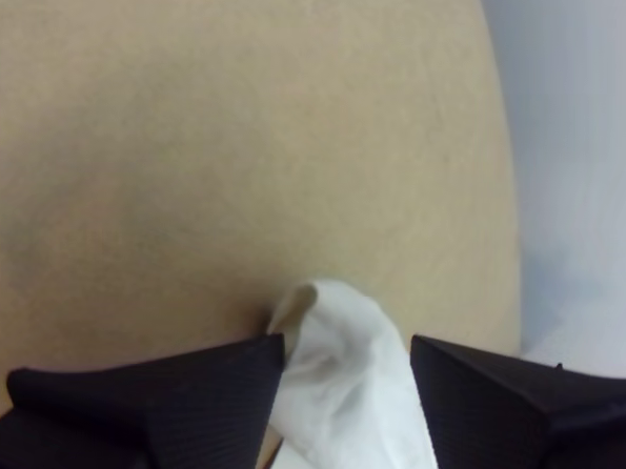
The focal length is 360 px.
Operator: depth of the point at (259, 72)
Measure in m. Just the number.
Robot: 0.120
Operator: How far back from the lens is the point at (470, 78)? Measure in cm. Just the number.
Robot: 24.8
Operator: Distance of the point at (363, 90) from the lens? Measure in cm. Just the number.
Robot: 16.2
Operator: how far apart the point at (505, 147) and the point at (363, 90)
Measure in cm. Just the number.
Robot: 24.7
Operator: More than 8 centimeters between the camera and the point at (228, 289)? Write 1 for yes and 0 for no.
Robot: 1
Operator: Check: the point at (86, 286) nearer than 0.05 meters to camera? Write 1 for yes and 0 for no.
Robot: 0
